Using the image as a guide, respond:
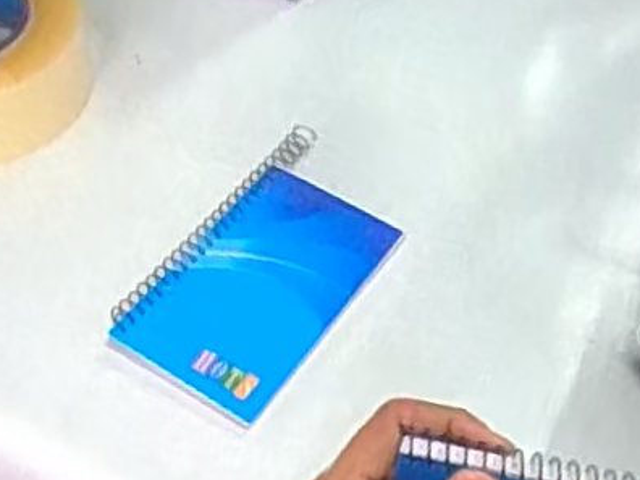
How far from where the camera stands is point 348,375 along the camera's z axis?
0.479 metres

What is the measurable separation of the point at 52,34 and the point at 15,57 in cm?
2.2

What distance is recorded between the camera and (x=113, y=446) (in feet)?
1.536

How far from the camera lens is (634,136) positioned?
57.4cm

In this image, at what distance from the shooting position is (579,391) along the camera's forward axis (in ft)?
1.566

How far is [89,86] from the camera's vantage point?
23.03 inches

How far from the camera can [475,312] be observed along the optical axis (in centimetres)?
50.1

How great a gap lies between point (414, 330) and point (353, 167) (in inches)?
3.98

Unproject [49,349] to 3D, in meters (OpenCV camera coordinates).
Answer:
(-0.123, 0.050, 0.485)

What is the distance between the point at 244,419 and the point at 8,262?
0.479 ft

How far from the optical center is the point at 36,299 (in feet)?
1.642

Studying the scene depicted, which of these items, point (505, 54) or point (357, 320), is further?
point (505, 54)

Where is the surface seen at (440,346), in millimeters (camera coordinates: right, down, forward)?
(55, 49, 491)

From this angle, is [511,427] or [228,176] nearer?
[511,427]

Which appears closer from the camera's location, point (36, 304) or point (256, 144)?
point (36, 304)

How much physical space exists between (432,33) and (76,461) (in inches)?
12.45

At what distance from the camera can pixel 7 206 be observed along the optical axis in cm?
54.1

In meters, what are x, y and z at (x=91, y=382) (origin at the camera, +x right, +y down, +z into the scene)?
(-0.102, 0.063, 0.475)

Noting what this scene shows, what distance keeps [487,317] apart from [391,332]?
46 millimetres

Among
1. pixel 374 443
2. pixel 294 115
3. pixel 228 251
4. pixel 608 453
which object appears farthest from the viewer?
pixel 294 115

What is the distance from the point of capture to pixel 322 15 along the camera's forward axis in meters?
0.629

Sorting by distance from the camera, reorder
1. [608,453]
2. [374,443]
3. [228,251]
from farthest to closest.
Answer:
[228,251]
[608,453]
[374,443]

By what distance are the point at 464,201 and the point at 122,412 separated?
0.201 m
